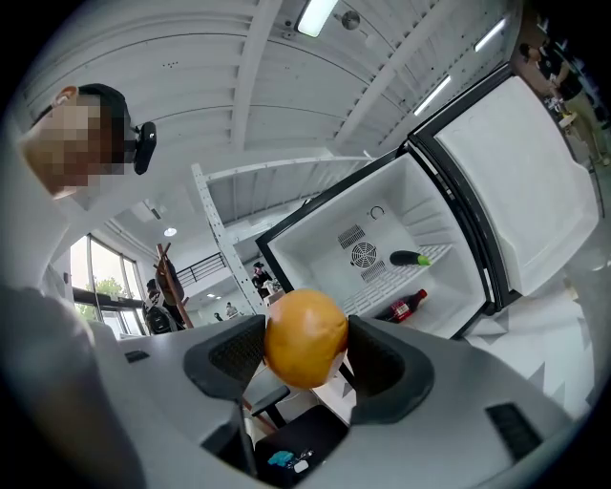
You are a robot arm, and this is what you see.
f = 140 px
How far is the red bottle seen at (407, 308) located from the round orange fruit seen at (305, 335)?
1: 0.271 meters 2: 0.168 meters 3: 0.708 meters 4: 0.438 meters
4
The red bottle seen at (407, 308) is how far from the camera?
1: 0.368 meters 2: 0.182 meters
1
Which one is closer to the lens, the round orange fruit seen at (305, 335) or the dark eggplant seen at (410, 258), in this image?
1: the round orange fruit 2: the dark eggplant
1
